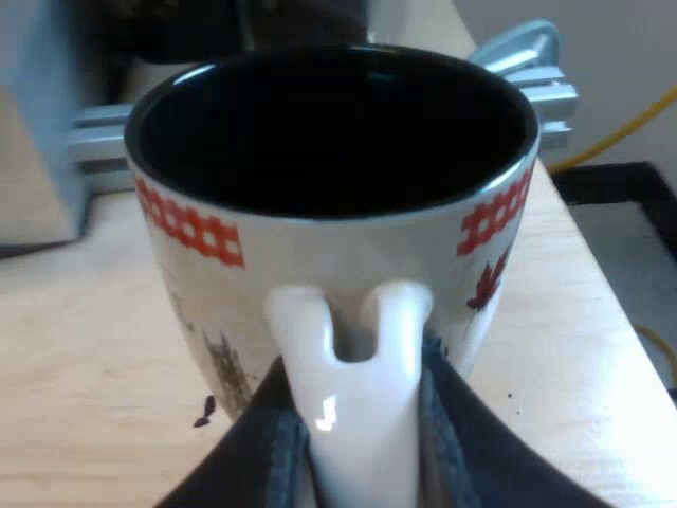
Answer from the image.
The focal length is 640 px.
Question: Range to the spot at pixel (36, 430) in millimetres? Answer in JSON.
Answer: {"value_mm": 234}

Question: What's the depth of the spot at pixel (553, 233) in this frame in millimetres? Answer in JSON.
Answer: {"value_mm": 298}

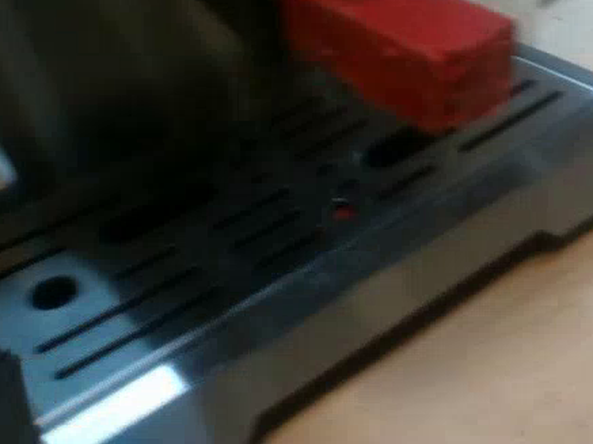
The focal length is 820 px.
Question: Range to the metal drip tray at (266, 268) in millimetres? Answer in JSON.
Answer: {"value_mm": 301}

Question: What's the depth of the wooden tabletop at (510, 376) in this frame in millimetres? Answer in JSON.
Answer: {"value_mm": 319}

